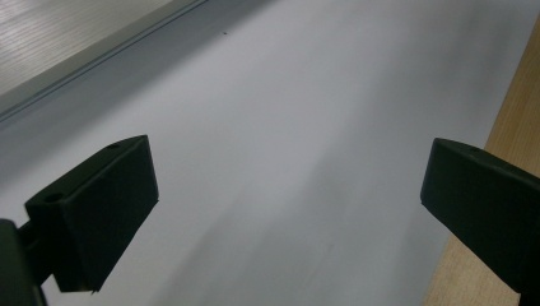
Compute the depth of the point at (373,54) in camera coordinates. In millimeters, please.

roughly 211 millimeters

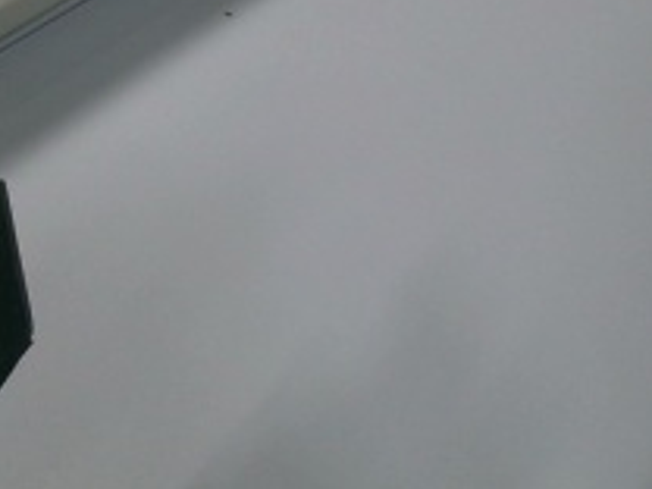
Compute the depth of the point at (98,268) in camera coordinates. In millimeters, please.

roughly 171 millimeters

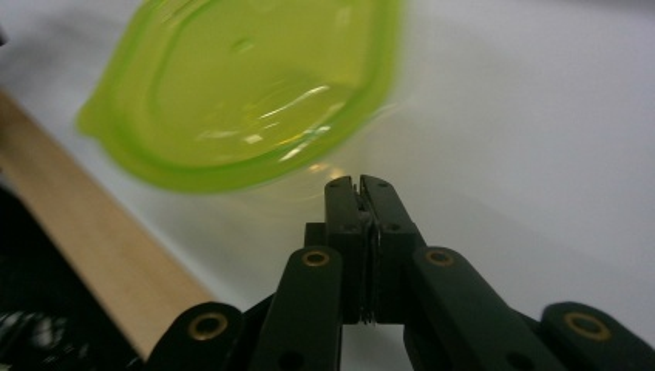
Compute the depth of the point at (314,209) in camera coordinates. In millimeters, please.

roughly 149 millimeters

